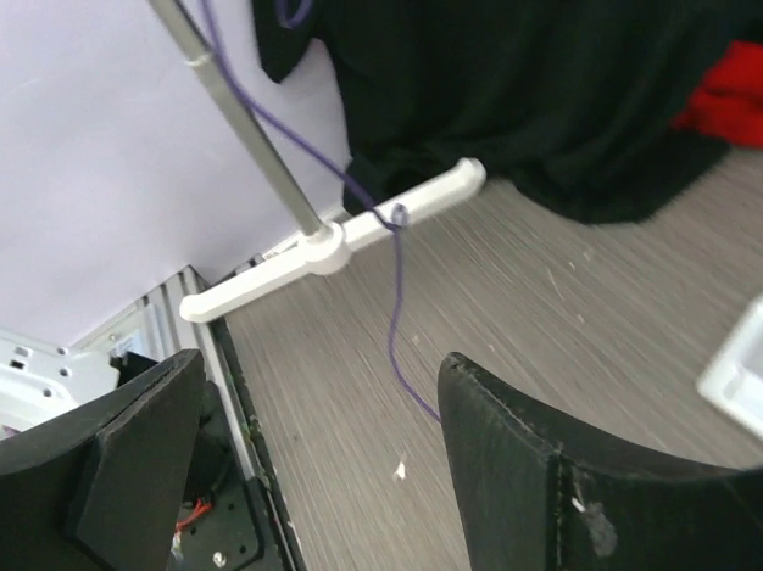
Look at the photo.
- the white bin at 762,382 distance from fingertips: 29.6cm
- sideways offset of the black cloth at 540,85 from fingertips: Right 20.1cm
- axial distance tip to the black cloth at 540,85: 37.8cm
